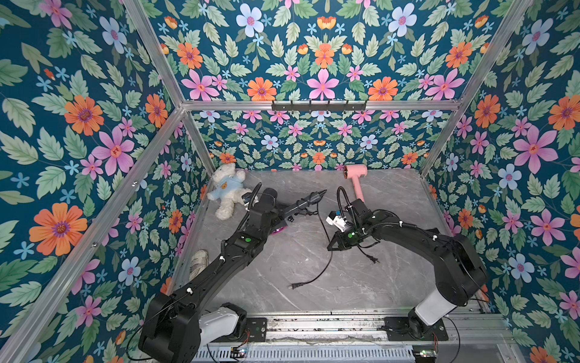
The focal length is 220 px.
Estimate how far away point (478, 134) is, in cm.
87.8
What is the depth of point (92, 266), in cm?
59.6
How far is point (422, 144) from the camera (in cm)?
113.3
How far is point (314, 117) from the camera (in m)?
1.015
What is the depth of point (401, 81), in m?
0.887
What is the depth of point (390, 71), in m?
0.854
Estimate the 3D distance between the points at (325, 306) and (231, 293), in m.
0.357
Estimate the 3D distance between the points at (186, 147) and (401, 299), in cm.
111.2
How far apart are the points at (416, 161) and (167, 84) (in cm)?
123.4
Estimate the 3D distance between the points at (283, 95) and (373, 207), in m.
0.663
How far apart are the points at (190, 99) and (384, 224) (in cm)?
92.5
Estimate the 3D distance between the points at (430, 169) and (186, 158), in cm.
125.3
